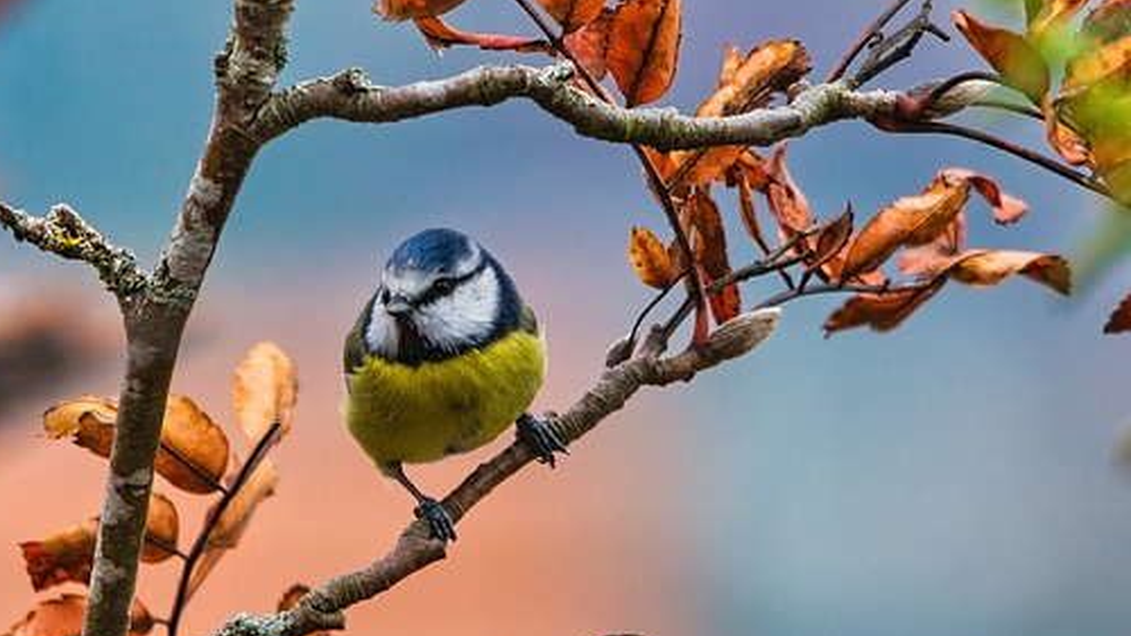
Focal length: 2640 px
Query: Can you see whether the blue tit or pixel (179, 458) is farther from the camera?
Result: The blue tit
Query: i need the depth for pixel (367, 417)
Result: About 80.4 centimeters
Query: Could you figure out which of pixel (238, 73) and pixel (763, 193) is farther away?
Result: Pixel (763, 193)
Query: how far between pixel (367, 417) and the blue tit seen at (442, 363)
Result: About 2.9 centimeters
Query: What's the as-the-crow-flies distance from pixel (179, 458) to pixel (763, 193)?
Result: About 14.3 centimeters
